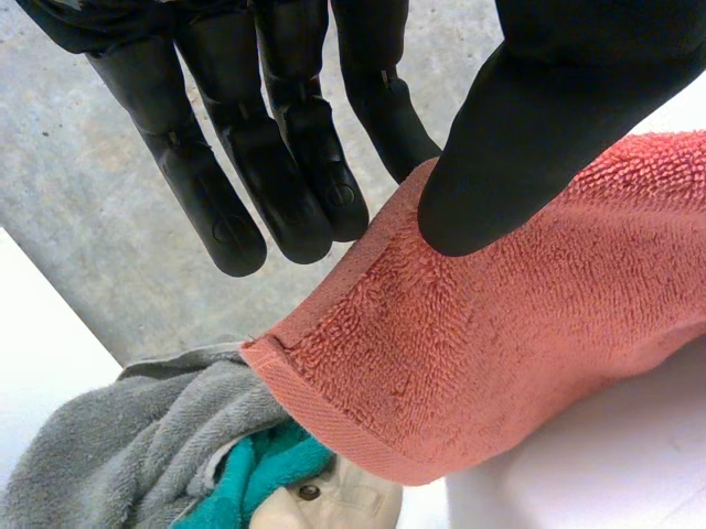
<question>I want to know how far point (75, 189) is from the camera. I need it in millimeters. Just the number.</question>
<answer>621</answer>
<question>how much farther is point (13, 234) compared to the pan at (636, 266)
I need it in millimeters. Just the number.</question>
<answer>Can't see any pan</answer>
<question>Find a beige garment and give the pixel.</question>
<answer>(343, 501)</answer>
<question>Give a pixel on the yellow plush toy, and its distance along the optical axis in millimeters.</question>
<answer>Can't see any yellow plush toy</answer>
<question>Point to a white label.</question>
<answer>No white label in view</answer>
